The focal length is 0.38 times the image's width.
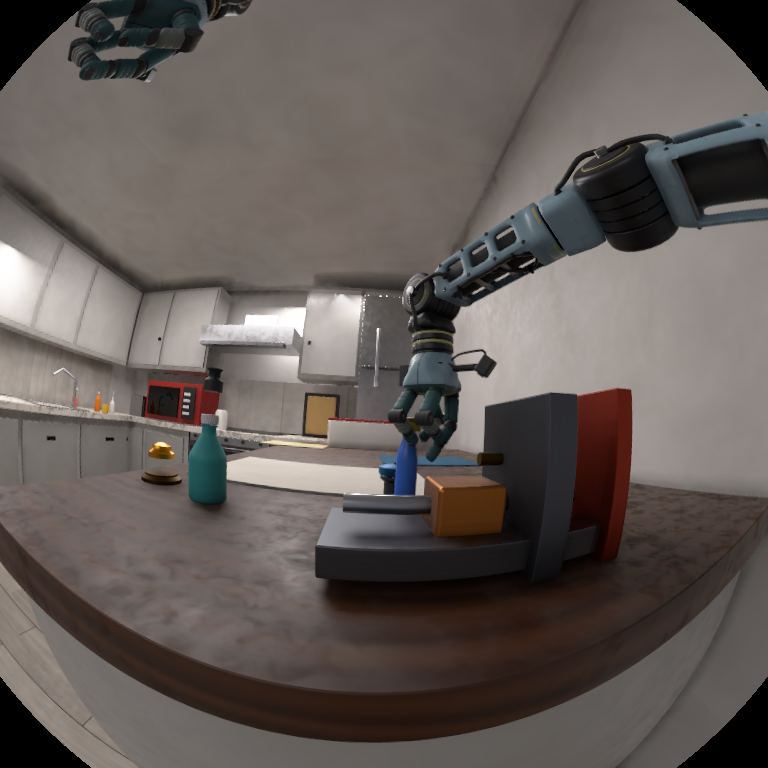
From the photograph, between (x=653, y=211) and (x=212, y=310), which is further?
(x=212, y=310)

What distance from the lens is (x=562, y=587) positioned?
19.2 cm

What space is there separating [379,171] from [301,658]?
2.267 m

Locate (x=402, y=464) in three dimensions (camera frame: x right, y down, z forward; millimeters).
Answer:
(25, 109, 385)

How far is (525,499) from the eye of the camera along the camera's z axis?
258mm

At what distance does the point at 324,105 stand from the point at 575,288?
1641mm

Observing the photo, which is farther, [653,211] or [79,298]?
[79,298]

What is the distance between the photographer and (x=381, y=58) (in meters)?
0.787

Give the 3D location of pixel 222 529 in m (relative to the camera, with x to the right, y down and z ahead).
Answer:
(-0.211, 0.190, 0.306)

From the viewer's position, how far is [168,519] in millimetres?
286

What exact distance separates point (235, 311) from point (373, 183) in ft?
8.770

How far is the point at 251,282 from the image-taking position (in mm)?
3372

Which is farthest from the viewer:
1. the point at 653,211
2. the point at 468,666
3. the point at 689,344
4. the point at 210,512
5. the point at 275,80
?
the point at 275,80

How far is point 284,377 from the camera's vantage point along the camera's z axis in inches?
136.35

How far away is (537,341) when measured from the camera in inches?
47.53

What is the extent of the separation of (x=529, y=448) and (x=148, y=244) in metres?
3.748

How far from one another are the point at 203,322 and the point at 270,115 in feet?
8.531

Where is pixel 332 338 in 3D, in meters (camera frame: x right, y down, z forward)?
(-0.560, -0.495, 3.108)

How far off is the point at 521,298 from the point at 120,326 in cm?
430.8

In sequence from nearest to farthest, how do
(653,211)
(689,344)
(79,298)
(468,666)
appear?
(468,666) → (653,211) → (689,344) → (79,298)

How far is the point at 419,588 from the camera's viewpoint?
0.224m

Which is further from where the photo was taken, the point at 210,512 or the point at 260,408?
the point at 260,408

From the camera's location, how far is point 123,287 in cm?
253.6
